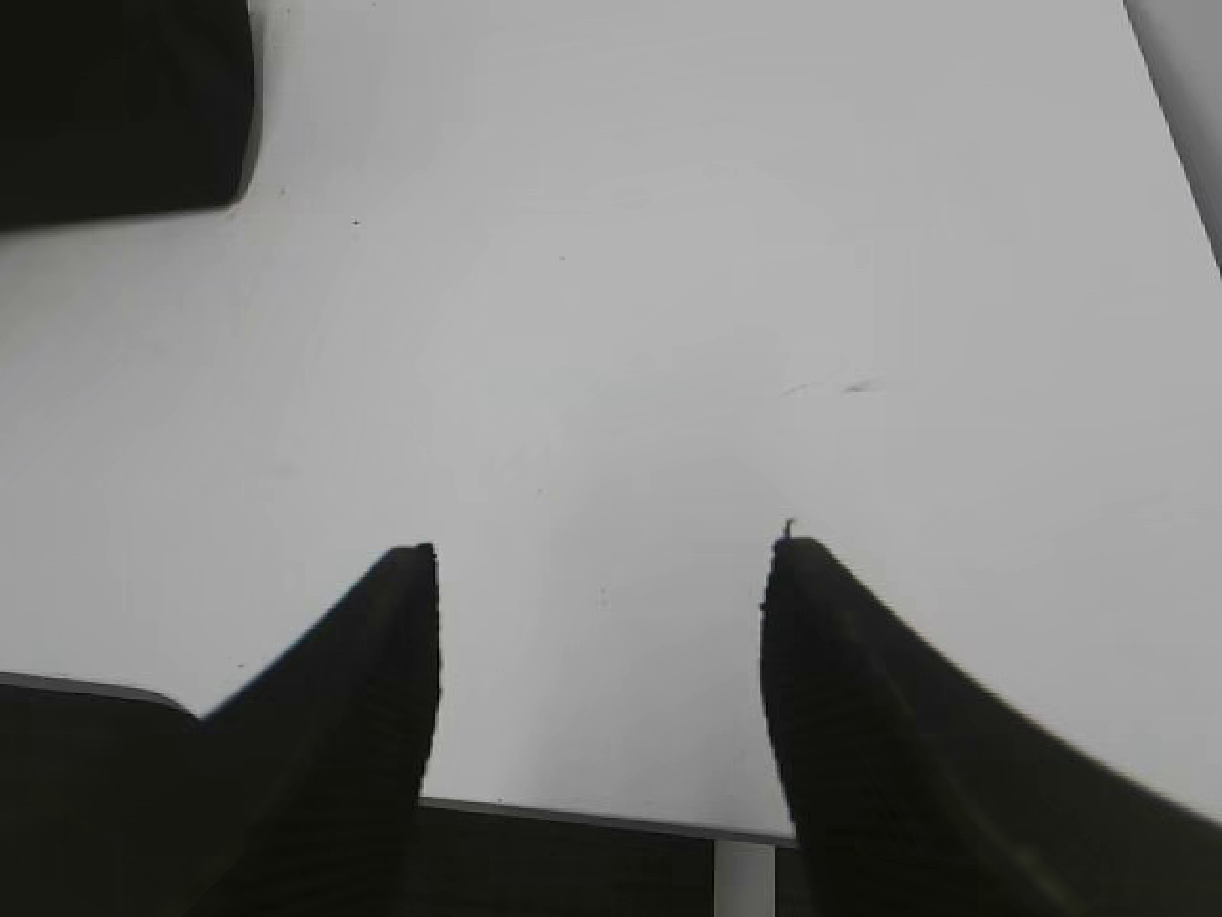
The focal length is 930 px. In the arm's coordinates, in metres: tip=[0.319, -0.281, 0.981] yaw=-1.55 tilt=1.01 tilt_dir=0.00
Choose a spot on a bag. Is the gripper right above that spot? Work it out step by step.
Bag: at (115, 96)
Where the gripper would land: (574, 865)
Error right in the picture ~ -0.189 m
Error up in the picture ~ 0.283 m
Picture right, in the arm's axes = (cos(yaw), sin(yaw)) = (cos(-1.55), sin(-1.55)) = (0.021, -1.000)
Picture up, in the arm's axes = (-sin(yaw), cos(yaw)) = (1.000, 0.021)
Move = error right * picture right + error up * picture up = -0.189 * (0.021, -1.000) + 0.283 * (1.000, 0.021) = (0.279, 0.195) m
New position = tip + move = (0.319, -0.281) + (0.279, 0.195) = (0.598, -0.086) m
Distance to move = sqrt(0.279**2 + 0.195**2) = 0.340 m
Lined up (within 0.02 m)? 0.340 >= 0.02, so no
